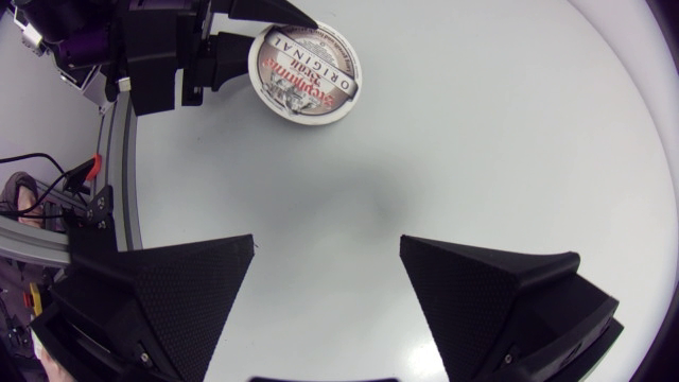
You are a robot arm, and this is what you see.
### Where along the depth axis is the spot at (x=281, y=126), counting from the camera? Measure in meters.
~0.212 m

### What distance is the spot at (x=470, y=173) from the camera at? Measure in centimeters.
~17.0 cm

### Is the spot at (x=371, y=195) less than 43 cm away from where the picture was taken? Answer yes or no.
yes

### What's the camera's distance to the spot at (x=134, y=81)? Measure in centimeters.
~11.1 cm

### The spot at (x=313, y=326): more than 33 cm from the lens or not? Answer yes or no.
no

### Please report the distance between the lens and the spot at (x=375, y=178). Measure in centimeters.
~18.3 cm

